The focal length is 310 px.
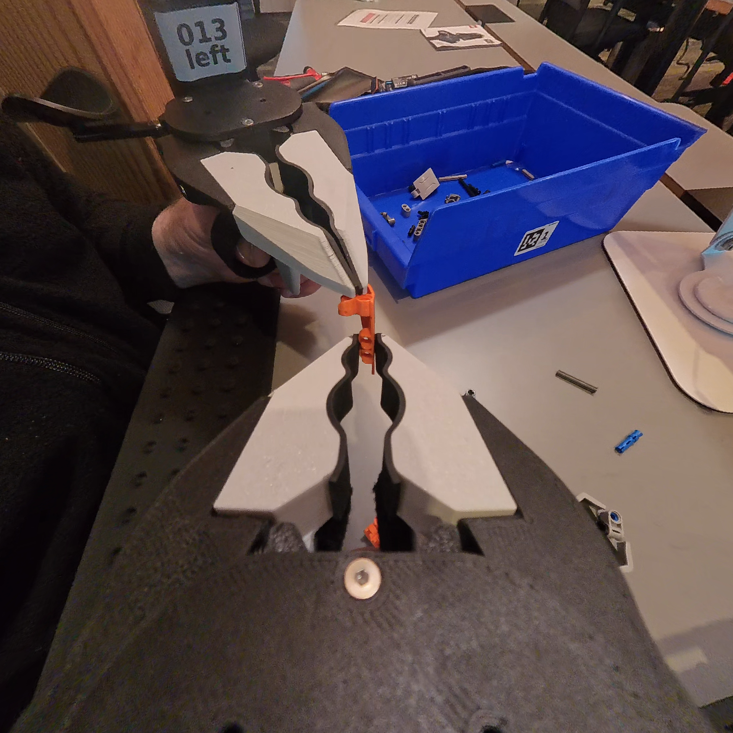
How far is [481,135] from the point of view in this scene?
0.402 m

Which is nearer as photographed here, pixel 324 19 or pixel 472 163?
pixel 472 163

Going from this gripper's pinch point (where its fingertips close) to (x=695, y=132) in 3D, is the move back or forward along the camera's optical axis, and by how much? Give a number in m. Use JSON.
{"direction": "forward", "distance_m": 0.121}

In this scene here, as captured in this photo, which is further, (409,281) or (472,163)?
(472,163)

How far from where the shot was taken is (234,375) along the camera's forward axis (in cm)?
24.5

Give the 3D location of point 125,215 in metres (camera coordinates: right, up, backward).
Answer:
(-0.197, 0.123, -0.251)

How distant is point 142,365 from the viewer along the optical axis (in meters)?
0.253

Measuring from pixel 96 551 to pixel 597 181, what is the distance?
456mm

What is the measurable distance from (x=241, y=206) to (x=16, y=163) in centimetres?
18.4

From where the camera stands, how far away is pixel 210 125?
15.4 centimetres

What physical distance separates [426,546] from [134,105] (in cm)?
64.8

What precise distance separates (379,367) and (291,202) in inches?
3.25

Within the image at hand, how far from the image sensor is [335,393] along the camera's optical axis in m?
0.096

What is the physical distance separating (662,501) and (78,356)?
15.79 inches

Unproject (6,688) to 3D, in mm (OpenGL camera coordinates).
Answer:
(-197, -176, -168)

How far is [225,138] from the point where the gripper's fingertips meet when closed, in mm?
123

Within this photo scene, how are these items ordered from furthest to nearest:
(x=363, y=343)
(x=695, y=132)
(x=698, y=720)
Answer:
(x=695, y=132), (x=363, y=343), (x=698, y=720)

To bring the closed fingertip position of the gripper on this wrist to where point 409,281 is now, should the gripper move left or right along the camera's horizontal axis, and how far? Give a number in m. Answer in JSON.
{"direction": "right", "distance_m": 0.038}

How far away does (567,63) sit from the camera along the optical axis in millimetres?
707

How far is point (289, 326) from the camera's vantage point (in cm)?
29.5

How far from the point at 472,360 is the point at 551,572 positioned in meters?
0.230

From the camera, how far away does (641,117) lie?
30.5 centimetres

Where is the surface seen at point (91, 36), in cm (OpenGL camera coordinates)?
(-33.4, 40.1, -37.3)

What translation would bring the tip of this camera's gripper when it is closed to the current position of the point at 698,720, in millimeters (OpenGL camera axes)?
(42, -61, 113)

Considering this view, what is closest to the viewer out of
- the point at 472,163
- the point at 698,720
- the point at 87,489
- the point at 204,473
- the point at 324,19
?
the point at 698,720

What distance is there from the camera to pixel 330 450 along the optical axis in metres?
0.076

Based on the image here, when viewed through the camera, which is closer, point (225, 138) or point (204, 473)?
point (204, 473)
